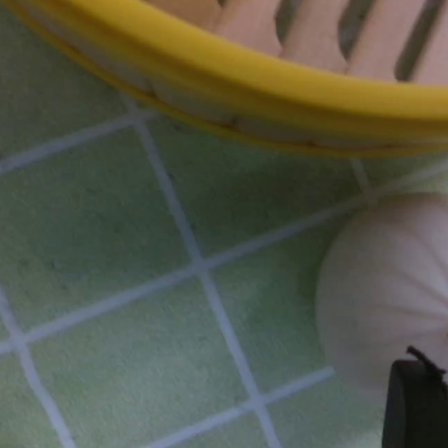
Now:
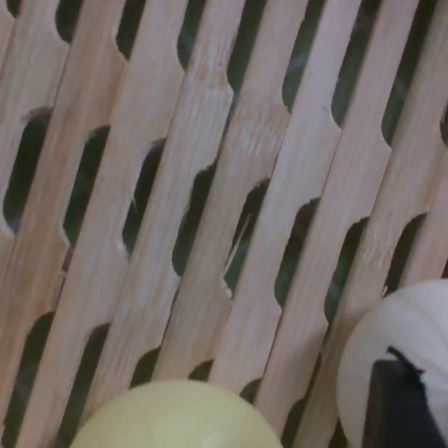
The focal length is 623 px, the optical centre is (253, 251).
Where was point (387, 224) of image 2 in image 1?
out of view
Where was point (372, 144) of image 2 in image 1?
out of view
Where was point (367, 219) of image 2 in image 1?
out of view
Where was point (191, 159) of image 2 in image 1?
out of view
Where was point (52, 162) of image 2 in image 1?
out of view
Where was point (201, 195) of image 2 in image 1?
out of view
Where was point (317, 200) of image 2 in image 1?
out of view
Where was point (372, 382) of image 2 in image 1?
on the gripper
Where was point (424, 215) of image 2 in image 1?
out of view
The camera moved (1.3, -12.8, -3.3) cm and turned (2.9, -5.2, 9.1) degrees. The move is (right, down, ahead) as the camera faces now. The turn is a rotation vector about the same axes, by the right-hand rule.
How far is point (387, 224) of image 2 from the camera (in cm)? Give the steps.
Same point in image 1: out of view, so can't triangulate
Depth ≈ 16.3 cm
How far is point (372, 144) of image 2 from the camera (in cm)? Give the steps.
Same point in image 1: out of view, so can't triangulate
Depth ≈ 16.2 cm
